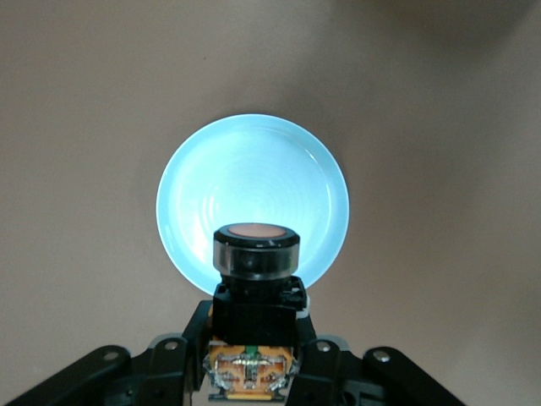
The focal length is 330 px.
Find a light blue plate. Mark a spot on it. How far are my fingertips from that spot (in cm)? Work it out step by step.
Where the fingertips would meet: at (252, 330), depth ~ 16.4 cm
Light blue plate: at (250, 168), depth ~ 32.0 cm
Ahead = object depth - fingertip depth = 32.0 - 16.4 = 15.6 cm
Right of the fingertips ~ -1.2 cm
Down from the fingertips ~ -9.9 cm
Distance = sqrt(ahead**2 + right**2 + down**2) = sqrt(15.6**2 + (-1.2)**2 + (-9.9)**2) = 18.5 cm
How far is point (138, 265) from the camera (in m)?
0.334
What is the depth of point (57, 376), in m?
0.098
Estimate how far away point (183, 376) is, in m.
0.095
